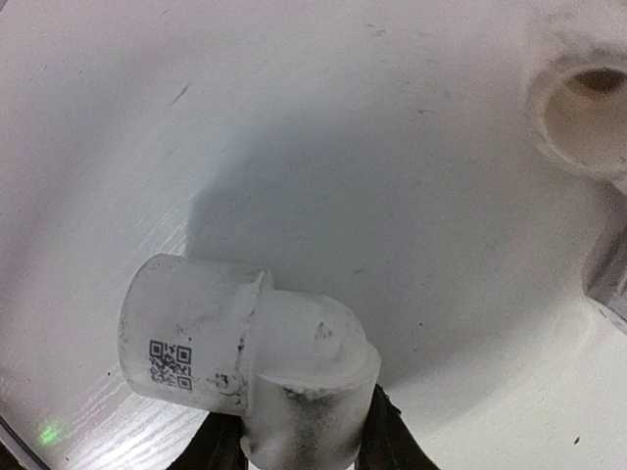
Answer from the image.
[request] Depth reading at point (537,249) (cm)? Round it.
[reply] 9 cm
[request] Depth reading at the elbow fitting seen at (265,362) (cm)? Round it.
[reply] 6 cm
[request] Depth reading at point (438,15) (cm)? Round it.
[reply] 8 cm
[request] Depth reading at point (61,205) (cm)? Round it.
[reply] 10 cm
